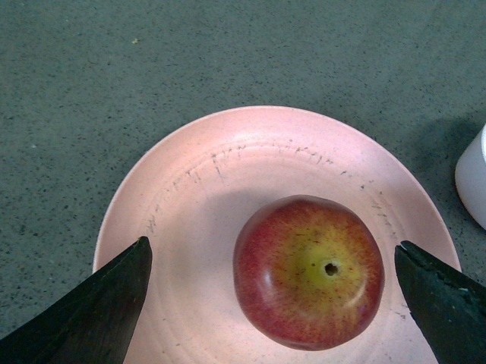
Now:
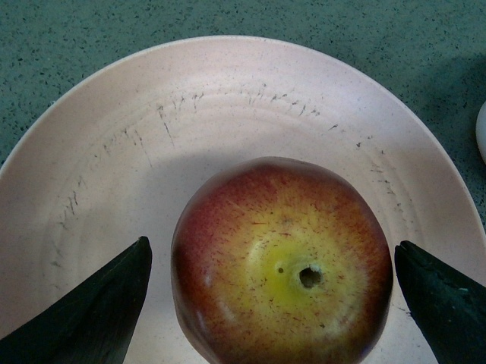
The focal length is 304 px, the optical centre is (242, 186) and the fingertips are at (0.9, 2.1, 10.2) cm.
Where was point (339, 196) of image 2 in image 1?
[349, 220]
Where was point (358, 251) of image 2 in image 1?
[360, 253]
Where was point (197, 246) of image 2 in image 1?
[261, 248]
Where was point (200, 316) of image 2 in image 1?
[263, 291]
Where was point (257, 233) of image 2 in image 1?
[299, 240]
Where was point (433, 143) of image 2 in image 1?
[418, 188]
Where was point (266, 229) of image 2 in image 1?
[305, 238]
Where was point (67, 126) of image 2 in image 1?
[151, 169]
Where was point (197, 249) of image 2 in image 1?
[262, 250]
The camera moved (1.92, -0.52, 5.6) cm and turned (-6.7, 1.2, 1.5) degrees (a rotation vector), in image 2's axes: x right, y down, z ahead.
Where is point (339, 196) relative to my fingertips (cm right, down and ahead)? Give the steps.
In image 1: (349, 220)
Lens distortion: small
With the camera's turn undone = (349, 220) rotated by (6.7, -1.2, -1.5) degrees = (342, 182)
Shift in y = 182 - 196 = -14 px
Pixels from centre = 182 - 186 = -4 px
Depth = (focal length * move down - pixels from centre * move ahead) / shift = (304 * (-0.52) - (-4) * 5.6) / (-14) = (-158.08 - (-22.4)) / (-14) = -135.68 / (-14) = 9.7 cm
Right of the camera = (x - centre x) * depth / focal length = (339 - 242) * 9.7 / 304 = 3.1 cm
Down from the camera = (y - centre y) * depth / focal length = (196 - 186) * 9.7 / 304 = 0.3 cm
Offset = (right, down, depth) - fingertips = (3.1, 0.3, 9.7) - (0.9, 2.1, 10.2) = (2.2, -1.8, -0.5) cm
Would the fingertips close on that exact spot? no
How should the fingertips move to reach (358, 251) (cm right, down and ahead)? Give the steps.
In image 1: (360, 253)
Lens distortion: small
With the camera's turn undone = (360, 253) rotated by (6.7, -1.2, -1.5) degrees = (352, 213)
Shift in y = 213 - 251 = -38 px
Pixels from centre = 213 - 186 = 27 px
Depth = (focal length * move down - pixels from centre * move ahead) / shift = (304 * (-0.52) - 27 * 5.6) / (-38) = (-158.08 - 151.2) / (-38) = -309.28 / (-38) = 8.1 cm
Right of the camera = (x - centre x) * depth / focal length = (358 - 242) * 8.1 / 304 = 3.1 cm
Down from the camera = (y - centre y) * depth / focal length = (251 - 186) * 8.1 / 304 = 1.7 cm
Offset = (right, down, depth) - fingertips = (3.1, 1.7, 8.1) - (0.9, 2.1, 10.2) = (2.2, -0.4, -2.1) cm
Would the fingertips close on that exact spot? maybe
